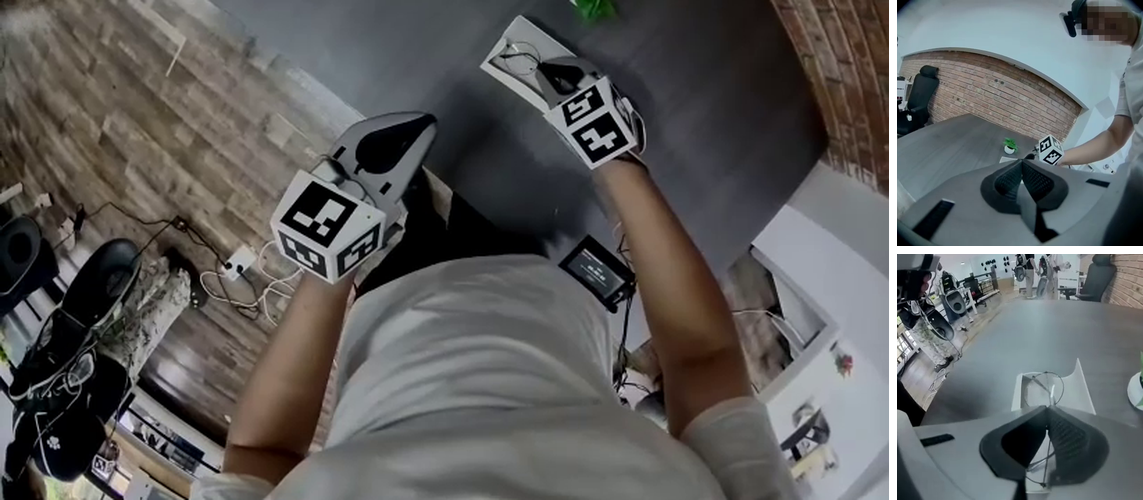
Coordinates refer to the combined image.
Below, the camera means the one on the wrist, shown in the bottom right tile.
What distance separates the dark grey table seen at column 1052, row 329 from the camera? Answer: About 0.264 metres
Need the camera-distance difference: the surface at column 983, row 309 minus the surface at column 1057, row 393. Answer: About 2.779 metres
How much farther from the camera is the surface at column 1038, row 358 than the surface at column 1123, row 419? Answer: About 0.106 metres
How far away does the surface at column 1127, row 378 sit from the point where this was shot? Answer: About 0.132 metres
